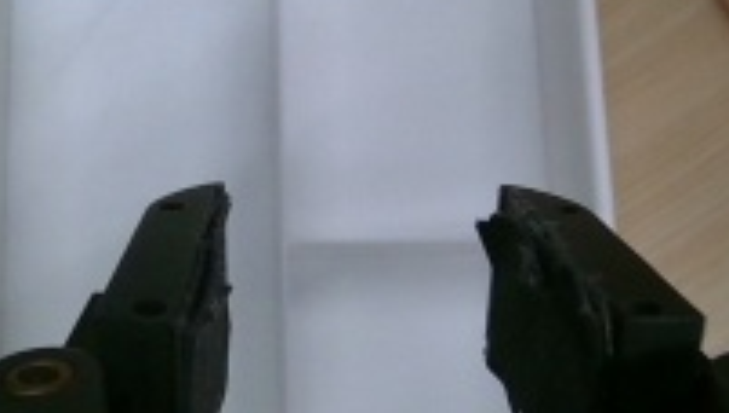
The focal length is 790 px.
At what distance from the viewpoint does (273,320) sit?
0.682ft

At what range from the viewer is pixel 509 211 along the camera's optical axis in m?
0.11

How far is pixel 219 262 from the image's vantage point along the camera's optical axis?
96mm

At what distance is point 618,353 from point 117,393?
4.9cm

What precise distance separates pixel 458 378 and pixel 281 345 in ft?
0.16

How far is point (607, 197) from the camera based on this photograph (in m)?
0.20

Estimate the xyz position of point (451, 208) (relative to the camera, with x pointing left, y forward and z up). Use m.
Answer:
(-0.023, 0.219, -0.001)

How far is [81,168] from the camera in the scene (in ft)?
0.68

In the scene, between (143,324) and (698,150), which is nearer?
(143,324)

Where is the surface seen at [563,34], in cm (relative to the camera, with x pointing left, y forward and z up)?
(-5.2, 21.5, 4.6)

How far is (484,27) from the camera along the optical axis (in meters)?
0.23

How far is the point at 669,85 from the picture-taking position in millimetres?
232

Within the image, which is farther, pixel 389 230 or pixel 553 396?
pixel 389 230

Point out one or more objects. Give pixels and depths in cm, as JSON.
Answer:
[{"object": "long divider", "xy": [277, 52], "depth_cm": 21.3}]

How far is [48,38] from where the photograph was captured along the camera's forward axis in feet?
0.70

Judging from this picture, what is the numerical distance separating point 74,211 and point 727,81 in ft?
0.61

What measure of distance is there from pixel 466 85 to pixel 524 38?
0.073 feet

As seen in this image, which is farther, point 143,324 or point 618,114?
point 618,114
